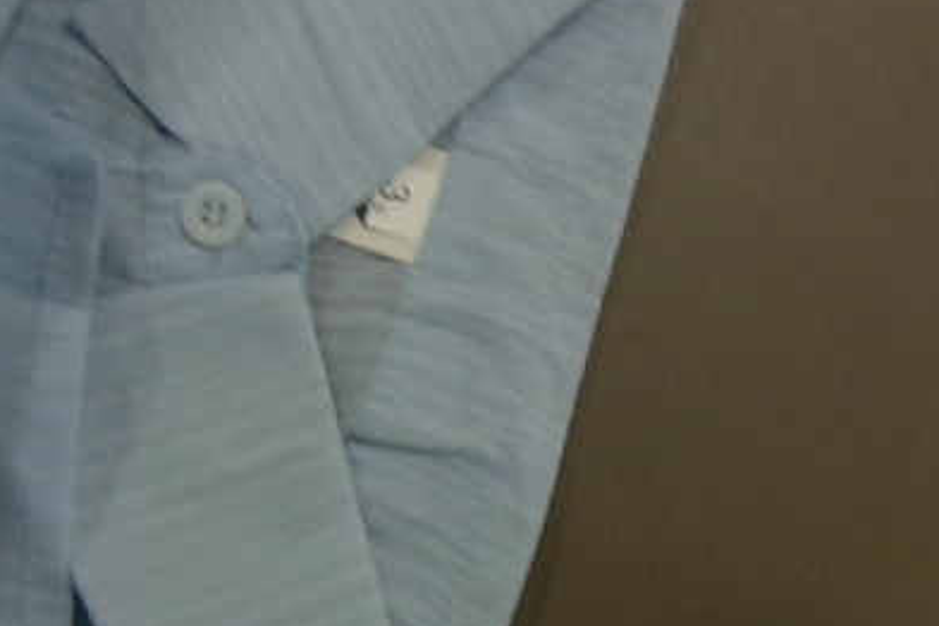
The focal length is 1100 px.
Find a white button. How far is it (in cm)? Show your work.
Position in the image: (211, 206)
Opposite edges: (213, 180), (213, 247)
Apparent size = 247 - 180 = 67 px
True size ~ 1.3 cm
Depth = focal length * true size / apparent size = 1100 * 1.3 / 67 = 21.3 cm
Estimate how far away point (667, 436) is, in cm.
23.7
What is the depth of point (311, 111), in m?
0.221
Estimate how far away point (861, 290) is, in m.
0.253
